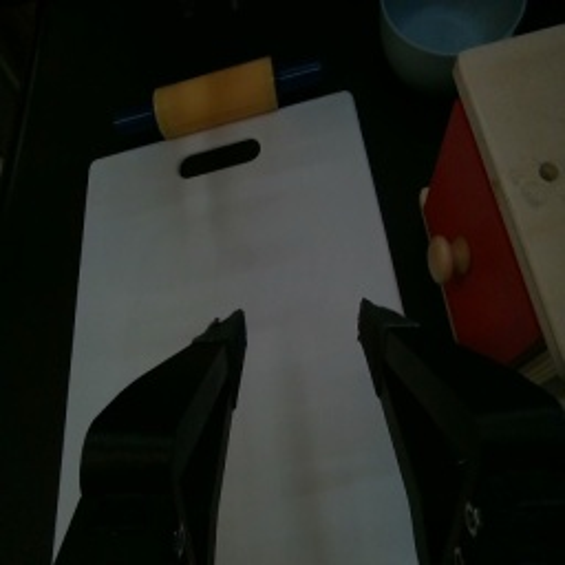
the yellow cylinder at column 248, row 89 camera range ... 30.7 cm
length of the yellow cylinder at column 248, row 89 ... 11.0 cm
